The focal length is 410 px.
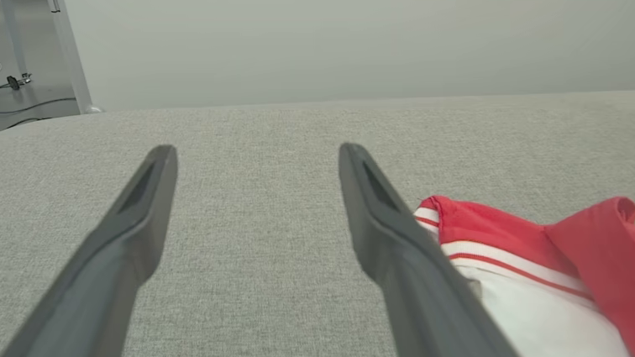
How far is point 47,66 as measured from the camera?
1503 mm

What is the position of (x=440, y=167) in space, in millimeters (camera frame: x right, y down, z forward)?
(100, -11, 363)

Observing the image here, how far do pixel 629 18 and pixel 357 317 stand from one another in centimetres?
70.1

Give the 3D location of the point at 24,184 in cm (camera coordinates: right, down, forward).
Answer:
(-26.2, 0.8, 33.3)

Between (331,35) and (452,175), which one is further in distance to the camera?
(331,35)

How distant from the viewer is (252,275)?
26.6 cm

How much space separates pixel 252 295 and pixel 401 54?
539mm

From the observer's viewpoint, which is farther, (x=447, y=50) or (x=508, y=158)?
(x=447, y=50)

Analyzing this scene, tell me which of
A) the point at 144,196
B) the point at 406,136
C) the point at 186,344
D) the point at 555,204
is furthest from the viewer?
the point at 406,136

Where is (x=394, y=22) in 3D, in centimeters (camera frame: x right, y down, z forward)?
(12.1, -24.6, 65.0)

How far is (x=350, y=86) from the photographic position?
0.714m

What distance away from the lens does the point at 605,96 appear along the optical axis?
0.515 meters

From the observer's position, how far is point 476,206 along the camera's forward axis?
296 millimetres

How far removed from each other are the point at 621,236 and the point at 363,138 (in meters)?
0.212

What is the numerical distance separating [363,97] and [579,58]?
340 millimetres

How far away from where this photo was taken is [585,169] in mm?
371

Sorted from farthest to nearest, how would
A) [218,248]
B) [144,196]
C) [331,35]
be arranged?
[331,35] > [218,248] > [144,196]

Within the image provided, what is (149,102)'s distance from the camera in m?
0.708

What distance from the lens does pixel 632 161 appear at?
15.10 inches

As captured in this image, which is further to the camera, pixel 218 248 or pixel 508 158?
pixel 508 158

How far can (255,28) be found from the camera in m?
0.639

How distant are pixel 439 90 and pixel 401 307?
69.9 centimetres

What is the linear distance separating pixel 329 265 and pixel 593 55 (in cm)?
66.0
